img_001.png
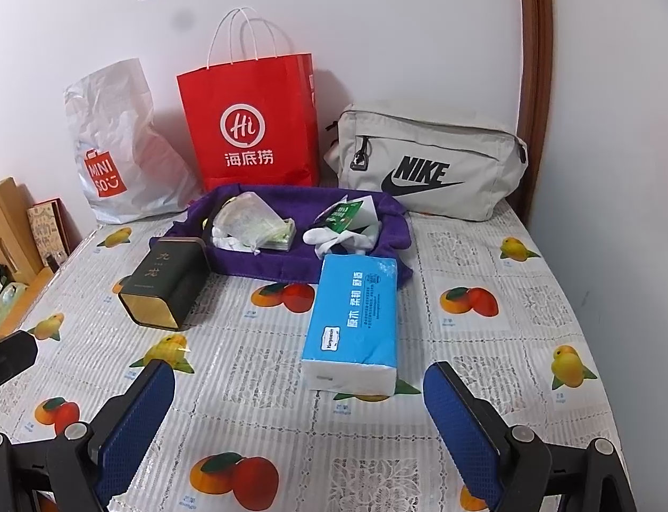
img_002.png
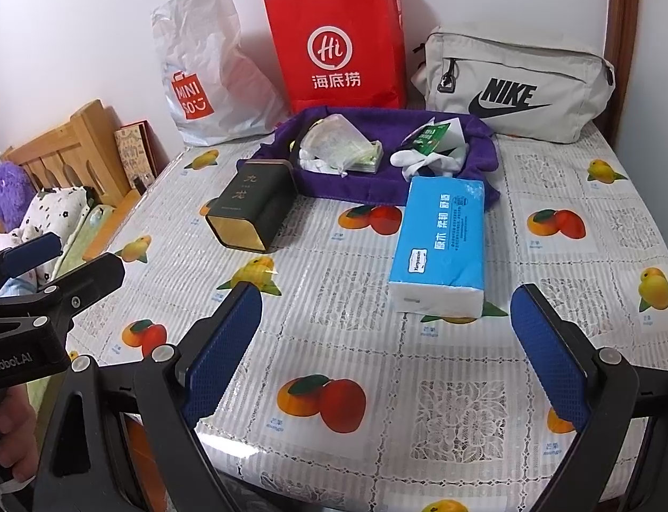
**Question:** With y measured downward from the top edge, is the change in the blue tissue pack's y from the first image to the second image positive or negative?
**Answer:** Negative.

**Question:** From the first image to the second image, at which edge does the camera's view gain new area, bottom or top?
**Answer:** Bottom.

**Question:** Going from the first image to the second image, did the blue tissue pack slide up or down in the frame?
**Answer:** Up.

